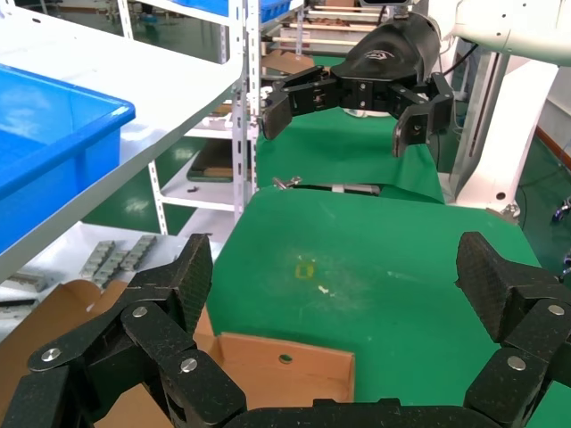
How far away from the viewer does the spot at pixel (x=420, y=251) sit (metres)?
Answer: 0.736 metres
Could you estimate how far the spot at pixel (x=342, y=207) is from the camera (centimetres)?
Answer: 87.0 centimetres
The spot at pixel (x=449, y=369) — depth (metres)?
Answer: 0.519 metres
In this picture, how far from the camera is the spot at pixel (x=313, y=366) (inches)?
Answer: 19.6 inches
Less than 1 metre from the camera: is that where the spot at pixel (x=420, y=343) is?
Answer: Yes
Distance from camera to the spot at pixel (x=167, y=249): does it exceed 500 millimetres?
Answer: Yes
